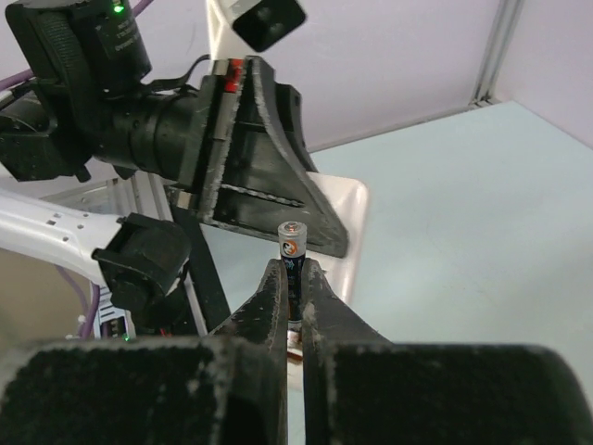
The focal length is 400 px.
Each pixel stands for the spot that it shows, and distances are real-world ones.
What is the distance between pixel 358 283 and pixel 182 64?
1.398 ft

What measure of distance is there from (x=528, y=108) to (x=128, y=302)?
33.02 inches

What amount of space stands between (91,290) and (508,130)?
2.544 feet

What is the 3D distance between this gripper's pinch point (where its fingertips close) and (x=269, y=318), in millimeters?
60

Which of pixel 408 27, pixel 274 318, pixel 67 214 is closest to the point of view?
pixel 274 318

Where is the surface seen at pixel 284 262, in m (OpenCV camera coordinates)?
(-0.004, 0.014, 0.137)

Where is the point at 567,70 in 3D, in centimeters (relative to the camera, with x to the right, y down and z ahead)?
(49.9, -27.9, 72.6)

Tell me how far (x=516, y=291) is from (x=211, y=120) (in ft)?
1.51

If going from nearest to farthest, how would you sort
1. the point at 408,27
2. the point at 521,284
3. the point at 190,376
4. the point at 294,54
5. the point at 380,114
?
the point at 190,376 < the point at 521,284 < the point at 294,54 < the point at 408,27 < the point at 380,114

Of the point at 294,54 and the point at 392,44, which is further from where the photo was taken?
the point at 392,44

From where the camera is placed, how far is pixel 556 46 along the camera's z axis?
2.404 ft

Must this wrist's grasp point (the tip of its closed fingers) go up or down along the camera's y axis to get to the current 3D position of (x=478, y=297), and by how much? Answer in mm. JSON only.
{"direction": "down", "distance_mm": 78}

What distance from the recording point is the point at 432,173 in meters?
0.68

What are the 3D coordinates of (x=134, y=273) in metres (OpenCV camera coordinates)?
(-0.154, 0.048, 0.379)

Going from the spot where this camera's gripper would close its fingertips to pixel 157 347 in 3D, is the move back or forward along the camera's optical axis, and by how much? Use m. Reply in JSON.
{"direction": "back", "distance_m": 0.115}

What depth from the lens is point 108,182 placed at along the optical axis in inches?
27.27

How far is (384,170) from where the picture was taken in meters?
0.69

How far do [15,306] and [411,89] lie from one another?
796 millimetres

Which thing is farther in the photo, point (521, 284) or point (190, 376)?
point (521, 284)

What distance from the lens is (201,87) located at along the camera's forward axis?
0.753 feet

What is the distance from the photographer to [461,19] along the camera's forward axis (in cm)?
77.4

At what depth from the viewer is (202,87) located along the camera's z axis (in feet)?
0.75

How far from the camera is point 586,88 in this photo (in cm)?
70.5

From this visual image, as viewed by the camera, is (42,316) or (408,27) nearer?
(42,316)

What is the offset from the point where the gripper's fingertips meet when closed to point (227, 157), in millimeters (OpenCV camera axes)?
(-39, -55, 76)

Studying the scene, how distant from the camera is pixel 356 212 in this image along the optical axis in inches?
8.82

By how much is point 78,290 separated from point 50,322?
0.05 metres
